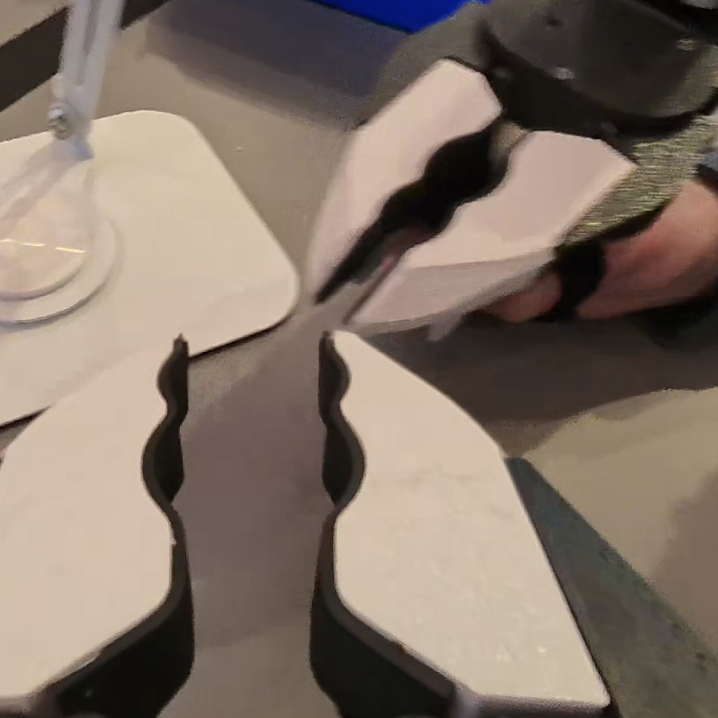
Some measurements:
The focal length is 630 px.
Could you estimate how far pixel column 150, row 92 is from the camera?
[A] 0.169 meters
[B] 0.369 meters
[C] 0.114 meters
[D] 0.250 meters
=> [B]
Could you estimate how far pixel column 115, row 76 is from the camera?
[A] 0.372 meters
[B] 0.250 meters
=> [A]
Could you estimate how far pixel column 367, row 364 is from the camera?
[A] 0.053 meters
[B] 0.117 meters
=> [B]
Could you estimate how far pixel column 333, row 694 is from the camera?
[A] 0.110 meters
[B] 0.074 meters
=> [B]
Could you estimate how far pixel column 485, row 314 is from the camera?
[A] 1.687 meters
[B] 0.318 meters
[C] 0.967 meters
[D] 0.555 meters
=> [B]
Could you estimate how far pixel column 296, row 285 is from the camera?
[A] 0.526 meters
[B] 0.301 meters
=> [B]
